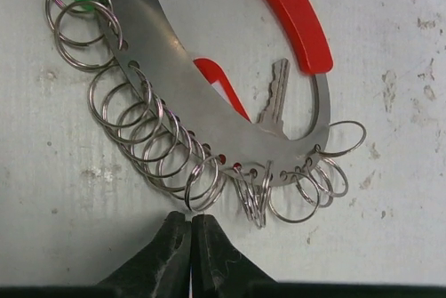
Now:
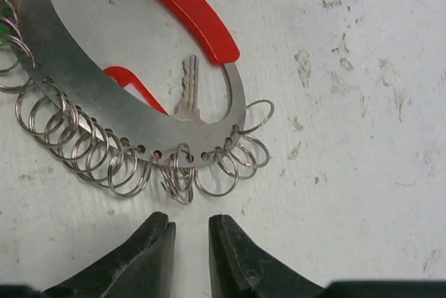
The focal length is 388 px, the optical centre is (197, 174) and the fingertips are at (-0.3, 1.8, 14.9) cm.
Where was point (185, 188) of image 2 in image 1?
[260, 210]
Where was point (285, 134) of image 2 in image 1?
[361, 161]
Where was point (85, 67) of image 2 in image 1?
[176, 55]
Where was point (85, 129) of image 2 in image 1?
[166, 128]
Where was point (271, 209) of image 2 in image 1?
[336, 240]
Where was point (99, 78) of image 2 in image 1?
[187, 70]
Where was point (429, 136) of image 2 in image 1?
out of view
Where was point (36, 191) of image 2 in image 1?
[99, 192]
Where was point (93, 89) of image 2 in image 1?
[180, 82]
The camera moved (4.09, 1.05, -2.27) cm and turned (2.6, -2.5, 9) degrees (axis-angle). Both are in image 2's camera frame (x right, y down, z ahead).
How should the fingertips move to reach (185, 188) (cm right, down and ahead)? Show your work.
In image 1: (260, 210)
Lens distortion: small
Corrected for the turn = (260, 210) rotated by (-2.6, 2.5, -9) degrees = (284, 216)
Shift in x = 284 − 185 = 99 px
Pixels from centre = 284 − 197 = 87 px
Depth = (focal length × move right − pixels from centre × move ahead) ÷ shift = (388 × 4.09 − 87 × (-2.27)) ÷ 99 = (1586.92 − (-197.49)) ÷ 99 = 1784.41 ÷ 99 = 18.0 cm
Right of the camera = (x − centre x) × depth ÷ focal length = (185 − 197) × 18.0 ÷ 388 = -0.6 cm
Down from the camera = (y − centre y) × depth ÷ focal length = (188 − 174) × 18.0 ÷ 388 = 0.6 cm
Offset = (right, down, depth) − fingertips = (-0.6, 0.6, 18.0) − (-0.3, 1.8, 14.9) = (-0.3, -1.2, 3.1) cm
Between the fingers? no
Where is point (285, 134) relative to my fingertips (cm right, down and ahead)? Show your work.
In image 1: (361, 161)
Lens distortion: small
Corrected for the turn = (361, 161) rotated by (-2.6, 2.5, -9) degrees = (378, 151)
Shift in x = 378 − 285 = 93 px
Pixels from centre = 378 − 197 = 181 px
Depth = (focal length × move right − pixels from centre × move ahead) ÷ shift = (388 × 4.09 − 181 × (-2.27)) ÷ 93 = (1586.92 − (-410.87)) ÷ 93 = 1997.79 ÷ 93 = 21.5 cm
Right of the camera = (x − centre x) × depth ÷ focal length = (285 − 197) × 21.5 ÷ 388 = 4.9 cm
Down from the camera = (y − centre y) × depth ÷ focal length = (134 − 174) × 21.5 ÷ 388 = -2.2 cm
Offset = (right, down, depth) − fingertips = (4.9, -2.2, 21.5) − (-0.3, 1.8, 14.9) = (5.2, -4.0, 6.6) cm
Between the fingers? no
